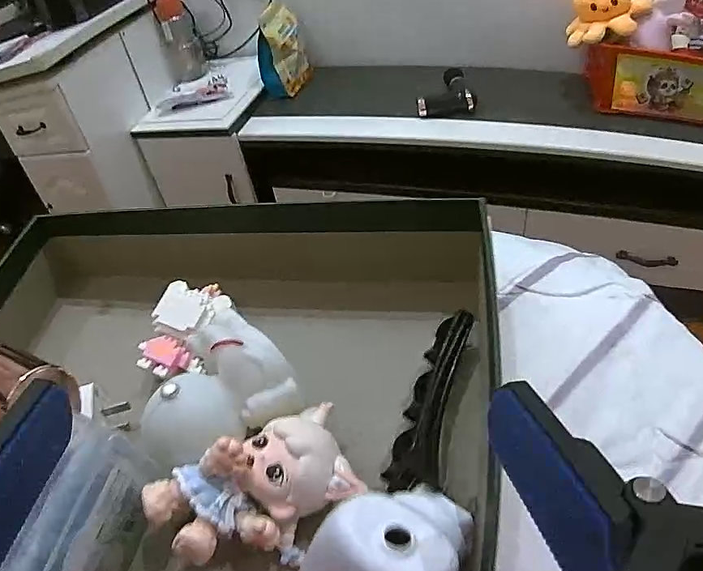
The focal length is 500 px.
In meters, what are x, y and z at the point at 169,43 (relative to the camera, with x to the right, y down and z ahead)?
(-0.478, -0.653, 1.169)

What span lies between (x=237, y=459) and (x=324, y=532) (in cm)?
4.2

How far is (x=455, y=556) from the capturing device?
133mm

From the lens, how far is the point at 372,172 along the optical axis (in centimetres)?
106.6

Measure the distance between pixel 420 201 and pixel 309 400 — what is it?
0.108 m

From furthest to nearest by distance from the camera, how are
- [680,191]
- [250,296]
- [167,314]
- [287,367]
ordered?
[680,191], [250,296], [167,314], [287,367]

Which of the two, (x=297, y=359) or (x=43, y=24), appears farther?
(x=43, y=24)

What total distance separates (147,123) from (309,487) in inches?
45.90

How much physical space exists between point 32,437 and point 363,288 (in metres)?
0.204

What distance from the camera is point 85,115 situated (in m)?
0.970

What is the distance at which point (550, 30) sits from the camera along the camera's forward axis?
40.31 inches

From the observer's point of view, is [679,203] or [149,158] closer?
[679,203]

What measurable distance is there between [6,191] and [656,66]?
7.881 ft

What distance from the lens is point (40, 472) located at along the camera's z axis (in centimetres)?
8.3

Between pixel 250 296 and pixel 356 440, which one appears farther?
pixel 250 296

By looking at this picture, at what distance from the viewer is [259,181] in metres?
1.165

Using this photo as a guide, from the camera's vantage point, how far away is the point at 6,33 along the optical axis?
1.161 m

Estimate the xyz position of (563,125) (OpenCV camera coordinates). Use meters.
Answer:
(0.440, -0.309, 0.915)

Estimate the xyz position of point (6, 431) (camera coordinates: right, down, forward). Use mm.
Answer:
(-64, 30, 76)

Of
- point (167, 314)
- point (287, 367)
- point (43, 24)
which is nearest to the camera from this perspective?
point (287, 367)

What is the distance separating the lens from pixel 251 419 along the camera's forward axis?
18.9 centimetres

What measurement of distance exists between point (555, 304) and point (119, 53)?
1174 mm

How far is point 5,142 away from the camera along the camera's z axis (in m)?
1.771
